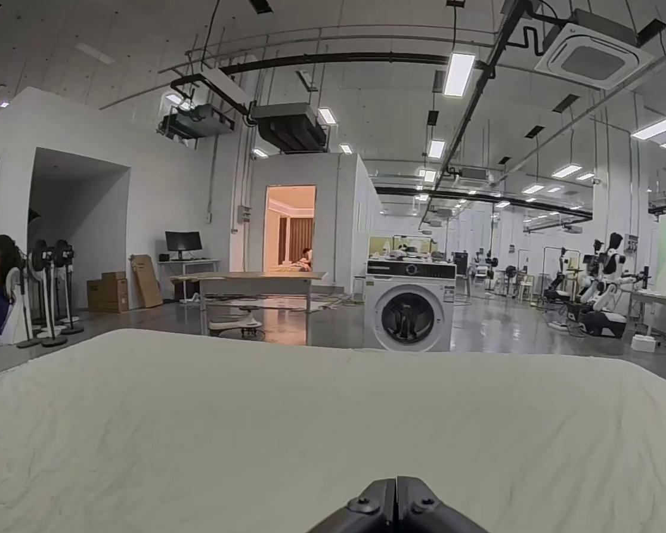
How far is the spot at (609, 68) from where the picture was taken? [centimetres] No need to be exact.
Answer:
~245 cm
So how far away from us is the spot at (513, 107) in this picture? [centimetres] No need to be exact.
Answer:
~736 cm
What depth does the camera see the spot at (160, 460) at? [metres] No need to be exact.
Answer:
~0.41 m
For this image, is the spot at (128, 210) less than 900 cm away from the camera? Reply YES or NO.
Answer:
YES
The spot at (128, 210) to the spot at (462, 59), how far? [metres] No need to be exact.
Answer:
~5.23 m
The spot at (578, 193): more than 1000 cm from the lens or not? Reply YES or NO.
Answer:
NO
